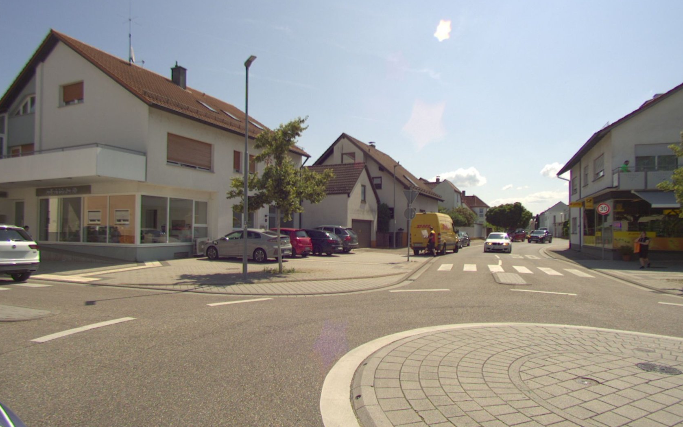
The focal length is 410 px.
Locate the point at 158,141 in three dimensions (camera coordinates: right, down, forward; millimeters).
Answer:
(-8241, -3144, 18087)

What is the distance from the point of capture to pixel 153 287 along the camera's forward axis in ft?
35.0

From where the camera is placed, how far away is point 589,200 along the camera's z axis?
25887 mm

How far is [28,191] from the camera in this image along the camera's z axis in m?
21.1

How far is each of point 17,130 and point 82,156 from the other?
9876 millimetres

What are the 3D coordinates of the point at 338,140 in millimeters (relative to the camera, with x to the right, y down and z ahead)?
(-328, -6571, 37756)

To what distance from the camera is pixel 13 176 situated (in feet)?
58.3

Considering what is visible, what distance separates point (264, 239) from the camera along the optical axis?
1789 centimetres

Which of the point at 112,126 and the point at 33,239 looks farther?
the point at 112,126

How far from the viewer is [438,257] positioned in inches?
933

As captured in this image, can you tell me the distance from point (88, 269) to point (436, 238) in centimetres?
1779

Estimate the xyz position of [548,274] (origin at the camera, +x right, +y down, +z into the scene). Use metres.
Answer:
(7.62, 2.17, 15.16)

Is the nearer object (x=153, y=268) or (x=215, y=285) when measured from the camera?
(x=215, y=285)

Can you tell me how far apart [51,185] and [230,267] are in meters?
11.0

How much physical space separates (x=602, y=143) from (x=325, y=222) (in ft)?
57.0

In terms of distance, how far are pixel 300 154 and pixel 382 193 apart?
1108cm

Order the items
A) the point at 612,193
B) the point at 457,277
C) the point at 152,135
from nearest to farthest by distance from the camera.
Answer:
the point at 457,277 → the point at 152,135 → the point at 612,193

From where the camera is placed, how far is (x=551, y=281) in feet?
41.5

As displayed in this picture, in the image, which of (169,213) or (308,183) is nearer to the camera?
(308,183)

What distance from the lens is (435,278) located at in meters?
13.7

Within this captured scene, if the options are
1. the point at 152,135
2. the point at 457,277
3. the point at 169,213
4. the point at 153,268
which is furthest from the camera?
the point at 169,213

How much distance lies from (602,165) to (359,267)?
56.8 feet

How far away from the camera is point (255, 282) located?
1134 centimetres
